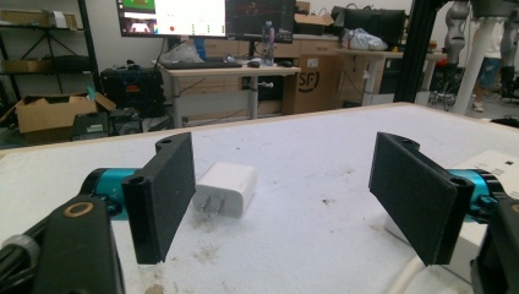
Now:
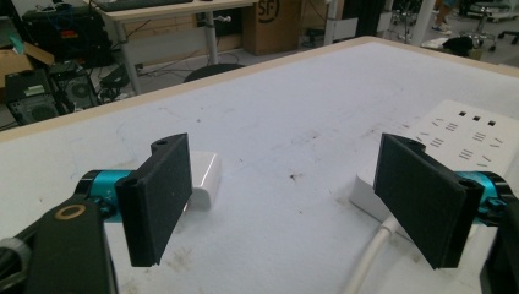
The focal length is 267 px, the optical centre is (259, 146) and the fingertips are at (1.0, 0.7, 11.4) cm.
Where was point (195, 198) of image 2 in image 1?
[229, 202]
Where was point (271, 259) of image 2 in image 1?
[298, 267]
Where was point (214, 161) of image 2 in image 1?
[250, 173]
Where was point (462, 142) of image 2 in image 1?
[509, 185]
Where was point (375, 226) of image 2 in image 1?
[412, 254]
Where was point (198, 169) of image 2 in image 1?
[232, 178]
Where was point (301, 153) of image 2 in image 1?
[335, 184]
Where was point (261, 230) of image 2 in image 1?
[290, 241]
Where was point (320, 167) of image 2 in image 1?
[353, 196]
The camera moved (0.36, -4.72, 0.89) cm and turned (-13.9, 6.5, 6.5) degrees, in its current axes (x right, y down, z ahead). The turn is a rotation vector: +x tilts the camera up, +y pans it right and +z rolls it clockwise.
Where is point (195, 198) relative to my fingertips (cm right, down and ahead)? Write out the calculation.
Match in image 1: (229, 202)
Lens distortion: small
Corrected for the turn = (229, 202) rotated by (13.9, -6.5, -6.5) degrees = (202, 142)
Shift in y = 142 - 198 = -56 px
Pixels from centre = 142 - 146 = -4 px
Depth = (focal length × move down - pixels from centre × move ahead) / shift = (267 × (-4.72) - (-4) × 0.89) / (-56) = (-1260.24 - (-3.56)) / (-56) = -1256.68 / (-56) = 22.4 cm
Right of the camera = (x - centre x) × depth / focal length = (195 - 259) × 22.4 / 267 = -5.4 cm
Down from the camera = (y - centre y) × depth / focal length = (198 - 146) × 22.4 / 267 = 4.4 cm
Offset = (right, down, depth) - fingertips = (-5.4, 4.4, 22.4) - (1.0, 0.7, 11.4) = (-6.4, 3.7, 11.0) cm
Between the fingers? no
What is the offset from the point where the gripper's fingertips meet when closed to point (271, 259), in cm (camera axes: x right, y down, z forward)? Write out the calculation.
Match in image 1: (298, 267)
Lens distortion: small
Corrected for the turn = (298, 267) rotated by (13.9, -6.5, -6.5) degrees = (274, 192)
Shift in y = 192 - 259 = -67 px
Pixels from centre = 192 - 146 = 46 px
Depth = (focal length × move down - pixels from centre × move ahead) / shift = (267 × (-4.72) - 46 × 0.89) / (-67) = (-1260.24 - 40.94) / (-67) = -1301.18 / (-67) = 19.4 cm
Right of the camera = (x - centre x) × depth / focal length = (271 - 259) × 19.4 / 267 = 0.9 cm
Down from the camera = (y - centre y) × depth / focal length = (259 - 146) × 19.4 / 267 = 8.2 cm
Offset = (right, down, depth) - fingertips = (0.9, 8.2, 19.4) - (1.0, 0.7, 11.4) = (-0.1, 7.5, 8.0) cm
Between the fingers? no
